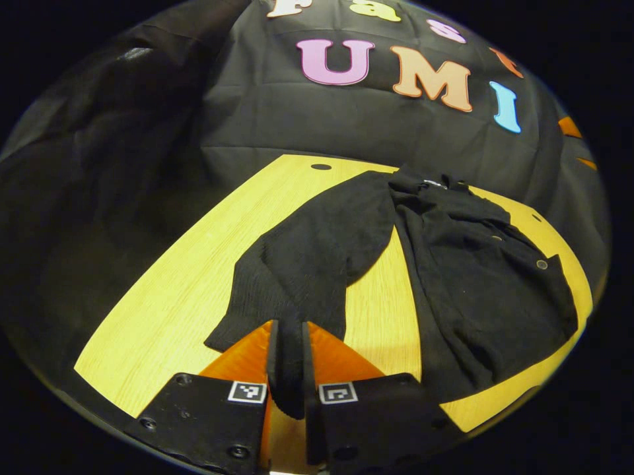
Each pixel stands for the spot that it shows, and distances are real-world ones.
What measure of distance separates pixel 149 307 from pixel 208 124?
868 millimetres

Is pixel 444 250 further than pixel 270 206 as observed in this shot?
No

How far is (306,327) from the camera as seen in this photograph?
124 mm

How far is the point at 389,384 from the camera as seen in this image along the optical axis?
5.9 centimetres

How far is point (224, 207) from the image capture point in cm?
28.0

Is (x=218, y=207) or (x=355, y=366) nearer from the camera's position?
(x=355, y=366)

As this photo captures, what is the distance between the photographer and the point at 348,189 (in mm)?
356

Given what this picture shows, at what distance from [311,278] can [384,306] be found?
7.0cm

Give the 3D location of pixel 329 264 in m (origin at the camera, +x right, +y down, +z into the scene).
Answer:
(0.012, 0.029, 0.196)

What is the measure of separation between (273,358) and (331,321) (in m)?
0.07

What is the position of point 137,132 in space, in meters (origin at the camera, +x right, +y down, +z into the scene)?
(-0.443, -0.313, 0.311)

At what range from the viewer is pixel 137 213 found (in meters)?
0.40

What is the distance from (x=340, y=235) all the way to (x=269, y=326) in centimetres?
14.7

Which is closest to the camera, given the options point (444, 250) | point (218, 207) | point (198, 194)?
point (444, 250)

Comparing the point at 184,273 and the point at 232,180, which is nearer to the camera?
the point at 184,273

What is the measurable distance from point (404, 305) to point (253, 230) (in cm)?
18.7

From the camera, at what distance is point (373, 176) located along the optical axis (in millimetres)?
436

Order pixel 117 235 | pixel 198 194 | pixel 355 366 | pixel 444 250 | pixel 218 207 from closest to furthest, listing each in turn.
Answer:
1. pixel 355 366
2. pixel 444 250
3. pixel 218 207
4. pixel 117 235
5. pixel 198 194

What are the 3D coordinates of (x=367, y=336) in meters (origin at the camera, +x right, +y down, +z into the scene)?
(0.039, 0.082, 0.136)

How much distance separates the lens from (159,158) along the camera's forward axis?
0.44 metres

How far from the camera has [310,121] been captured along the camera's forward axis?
690 mm

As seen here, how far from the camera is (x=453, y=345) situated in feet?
0.39

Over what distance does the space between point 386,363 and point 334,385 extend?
3.00 inches
